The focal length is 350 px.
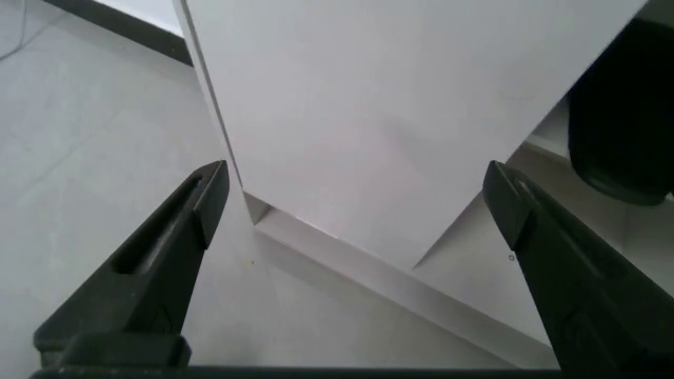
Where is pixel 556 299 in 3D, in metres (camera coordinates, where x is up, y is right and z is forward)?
(-0.027, 0.055, 0.084)

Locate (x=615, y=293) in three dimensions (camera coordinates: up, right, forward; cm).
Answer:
(-2.1, 5.8, 7.0)

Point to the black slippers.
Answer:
[621, 137]

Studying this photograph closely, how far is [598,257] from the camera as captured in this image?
7.8 cm

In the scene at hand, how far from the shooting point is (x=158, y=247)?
0.268ft

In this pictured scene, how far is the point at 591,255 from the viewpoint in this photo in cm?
7.9

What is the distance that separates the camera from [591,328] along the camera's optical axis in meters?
0.07

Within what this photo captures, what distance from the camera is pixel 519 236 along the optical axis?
10.2 centimetres

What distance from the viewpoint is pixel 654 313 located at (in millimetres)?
66

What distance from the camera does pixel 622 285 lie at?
7.1cm

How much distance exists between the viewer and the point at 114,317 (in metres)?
0.06
